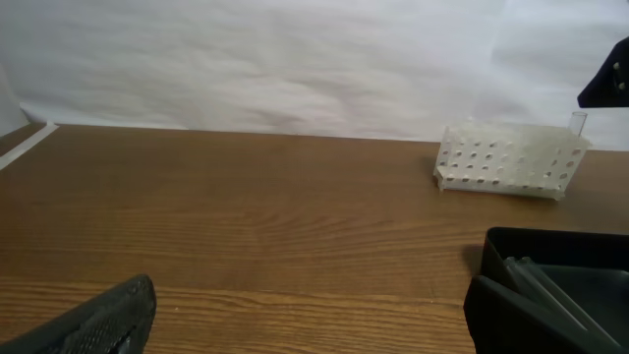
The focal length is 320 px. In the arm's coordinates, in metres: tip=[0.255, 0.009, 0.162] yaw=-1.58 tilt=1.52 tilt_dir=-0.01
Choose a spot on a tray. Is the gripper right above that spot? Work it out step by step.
Tray: pixel (511, 245)
Going straight down, the gripper lands: below the image
Error right in the image ≈ 0.214 m
Error up in the image ≈ 0.196 m
Image right, in the arm's axes = (cos(yaw), sin(yaw)) = (cos(-1.58), sin(-1.58)) = (-0.009, -1.000)
Image up, in the arm's axes = (-sin(yaw), cos(yaw)) = (1.000, -0.009)
Move = error right · image right + error up · image up = 0.214 · (-0.009, -1.000) + 0.196 · (1.000, -0.009) = (0.194, -0.216) m
New position = tip + move = (0.255, 0.009) + (0.194, -0.216) = (0.449, -0.207) m
Length of the move = √(0.194² + (-0.216)²) = 0.290 m
Lined up (within 0.02 m)? 0.290 ≥ 0.02, so no
